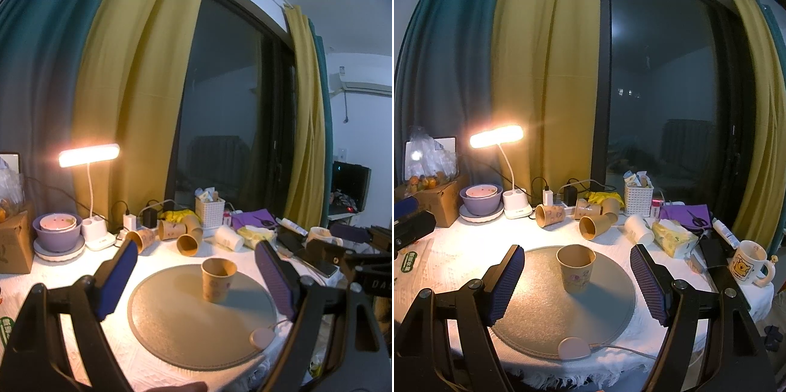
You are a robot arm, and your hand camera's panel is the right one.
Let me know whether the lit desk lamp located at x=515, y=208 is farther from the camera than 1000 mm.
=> No
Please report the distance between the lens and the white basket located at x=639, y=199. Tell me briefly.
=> 655 mm or so.
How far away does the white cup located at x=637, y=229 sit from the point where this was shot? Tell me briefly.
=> Maybe 501 mm.
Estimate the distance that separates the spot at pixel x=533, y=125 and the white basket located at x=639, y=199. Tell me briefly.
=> approx 462 mm
